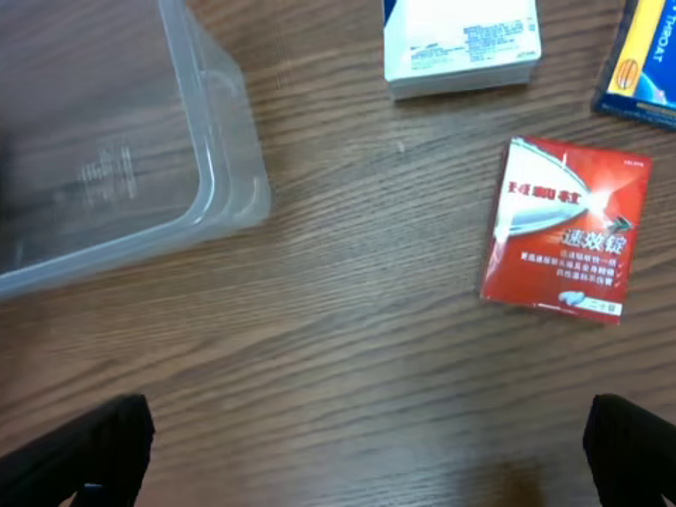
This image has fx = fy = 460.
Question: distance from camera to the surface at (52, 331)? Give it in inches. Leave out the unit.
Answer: 13.0

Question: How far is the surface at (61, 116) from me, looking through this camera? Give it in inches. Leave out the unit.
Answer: 13.0

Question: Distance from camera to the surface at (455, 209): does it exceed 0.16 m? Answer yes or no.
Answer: yes

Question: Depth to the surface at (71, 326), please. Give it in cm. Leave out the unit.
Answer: 32.8

